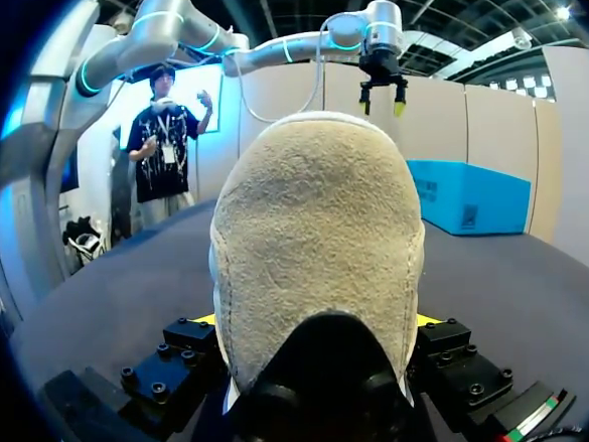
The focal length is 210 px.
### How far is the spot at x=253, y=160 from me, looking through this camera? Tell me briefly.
Estimated at 7.0 cm.

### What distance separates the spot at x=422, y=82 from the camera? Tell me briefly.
About 145.7 cm from the camera.

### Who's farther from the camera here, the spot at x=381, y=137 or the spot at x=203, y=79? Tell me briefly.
The spot at x=203, y=79 sits farther back.

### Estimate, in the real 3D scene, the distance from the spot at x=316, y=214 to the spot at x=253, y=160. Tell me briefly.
It comes to 2.9 cm.

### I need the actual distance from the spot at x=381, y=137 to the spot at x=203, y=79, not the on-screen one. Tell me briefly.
Just about 204.3 cm.

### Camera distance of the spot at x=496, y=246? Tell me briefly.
Estimated at 25.3 cm.

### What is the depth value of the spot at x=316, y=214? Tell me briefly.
Its depth is about 6.5 cm.

